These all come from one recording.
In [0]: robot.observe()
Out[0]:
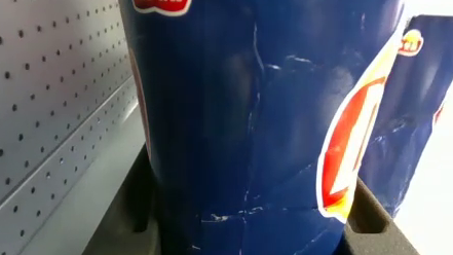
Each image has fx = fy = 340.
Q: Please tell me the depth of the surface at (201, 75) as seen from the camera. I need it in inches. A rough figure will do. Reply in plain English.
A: Somewhere near 2 in.
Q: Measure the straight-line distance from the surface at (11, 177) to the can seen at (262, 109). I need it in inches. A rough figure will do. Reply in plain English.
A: 12 in or so.
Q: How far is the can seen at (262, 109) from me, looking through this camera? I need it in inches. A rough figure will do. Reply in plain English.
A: It's 2 in away.
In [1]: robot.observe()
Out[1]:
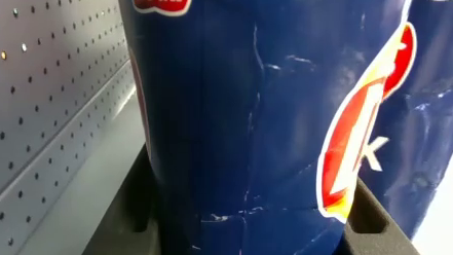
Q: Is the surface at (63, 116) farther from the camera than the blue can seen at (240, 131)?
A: yes
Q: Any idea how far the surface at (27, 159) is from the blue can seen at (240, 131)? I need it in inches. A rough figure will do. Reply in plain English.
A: That's roughly 12 in.
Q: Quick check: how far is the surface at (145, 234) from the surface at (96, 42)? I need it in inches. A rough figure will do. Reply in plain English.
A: The distance is about 18 in.
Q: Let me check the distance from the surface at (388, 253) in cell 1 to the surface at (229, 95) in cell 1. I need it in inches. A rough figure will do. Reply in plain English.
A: My estimate is 2 in.
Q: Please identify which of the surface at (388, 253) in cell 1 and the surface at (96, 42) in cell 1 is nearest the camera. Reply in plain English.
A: Looks like the surface at (388, 253) in cell 1.
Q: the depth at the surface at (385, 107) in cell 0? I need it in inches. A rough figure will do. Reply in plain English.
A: It's roughly 6 in from the lens.
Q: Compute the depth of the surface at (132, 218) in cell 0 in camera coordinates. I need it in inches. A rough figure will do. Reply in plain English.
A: The depth is 3 in.
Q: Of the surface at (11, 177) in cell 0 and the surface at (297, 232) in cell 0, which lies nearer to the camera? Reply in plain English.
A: the surface at (297, 232) in cell 0
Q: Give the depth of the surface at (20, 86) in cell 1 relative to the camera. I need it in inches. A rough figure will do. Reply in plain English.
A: About 12 in from the camera.
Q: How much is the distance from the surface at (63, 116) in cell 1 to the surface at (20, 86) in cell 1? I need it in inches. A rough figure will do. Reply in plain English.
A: roughly 3 in
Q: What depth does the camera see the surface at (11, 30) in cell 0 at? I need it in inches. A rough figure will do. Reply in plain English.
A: 11 in, roughly.
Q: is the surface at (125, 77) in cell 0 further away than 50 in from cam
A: no
